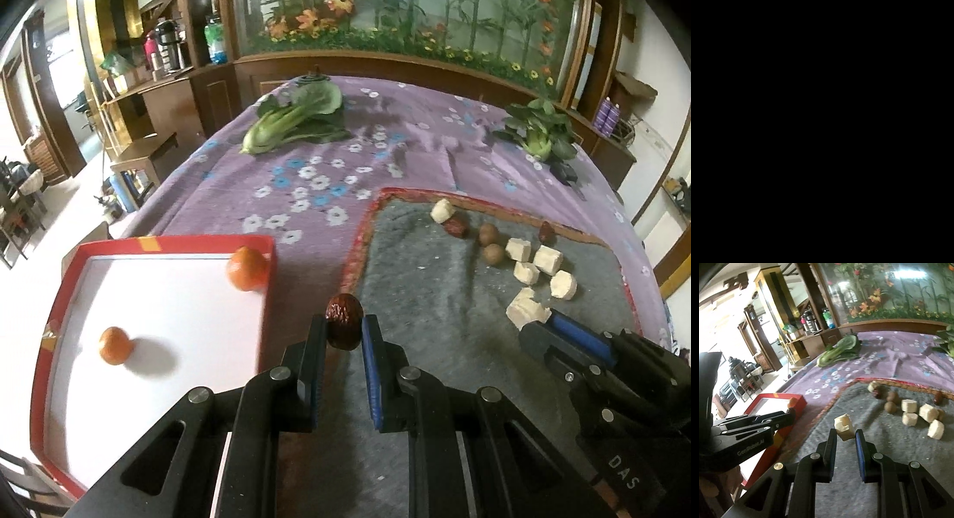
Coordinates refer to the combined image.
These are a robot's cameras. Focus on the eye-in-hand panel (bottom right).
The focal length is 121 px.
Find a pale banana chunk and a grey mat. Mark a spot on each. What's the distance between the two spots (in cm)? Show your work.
Pale banana chunk: at (844, 427), depth ≈ 11.7 cm
Grey mat: at (901, 446), depth ≈ 16.2 cm
Gap in the image plane ≈ 9.9 cm
Depth gap = 16.2 − 11.7 = 4.5 cm
Straight-line distance = √(gap in the image plane² + depth gap²) = √(9.9² + 4.5²) = 10.9 cm
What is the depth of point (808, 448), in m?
0.207
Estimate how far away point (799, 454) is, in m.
0.203
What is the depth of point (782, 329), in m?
1.625
